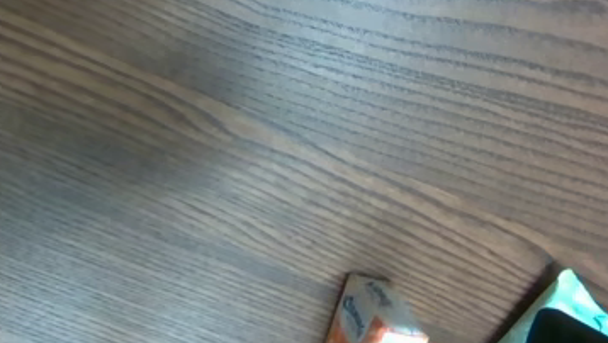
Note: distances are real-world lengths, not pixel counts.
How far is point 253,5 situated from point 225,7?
1.4 centimetres

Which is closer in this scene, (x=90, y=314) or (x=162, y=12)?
(x=162, y=12)

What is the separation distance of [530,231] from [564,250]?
25mm

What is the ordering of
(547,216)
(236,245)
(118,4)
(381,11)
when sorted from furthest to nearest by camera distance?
(547,216)
(236,245)
(381,11)
(118,4)

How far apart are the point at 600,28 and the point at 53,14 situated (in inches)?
10.64

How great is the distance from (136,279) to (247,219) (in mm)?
67

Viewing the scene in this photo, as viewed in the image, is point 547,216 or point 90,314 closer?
point 90,314

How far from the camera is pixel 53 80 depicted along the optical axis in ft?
0.82

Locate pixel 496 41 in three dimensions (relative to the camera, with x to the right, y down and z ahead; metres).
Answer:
(0.095, -0.065, 0.289)

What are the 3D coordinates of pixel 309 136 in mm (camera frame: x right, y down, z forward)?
(2, -18, 284)

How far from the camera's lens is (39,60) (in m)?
0.24

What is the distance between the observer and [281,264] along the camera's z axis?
0.30 m

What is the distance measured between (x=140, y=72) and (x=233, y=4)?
5.5cm

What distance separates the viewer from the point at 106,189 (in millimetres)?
270

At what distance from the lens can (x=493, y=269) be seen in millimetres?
328

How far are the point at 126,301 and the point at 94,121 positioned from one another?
0.10m

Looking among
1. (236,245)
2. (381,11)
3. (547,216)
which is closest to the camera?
(381,11)

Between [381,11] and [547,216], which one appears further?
[547,216]

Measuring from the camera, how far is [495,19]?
0.936ft

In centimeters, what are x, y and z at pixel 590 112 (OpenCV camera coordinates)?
(14.7, -3.1, 31.1)

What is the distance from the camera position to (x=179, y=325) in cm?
30.0

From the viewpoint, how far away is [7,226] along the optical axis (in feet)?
0.87

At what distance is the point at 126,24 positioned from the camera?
24.9cm
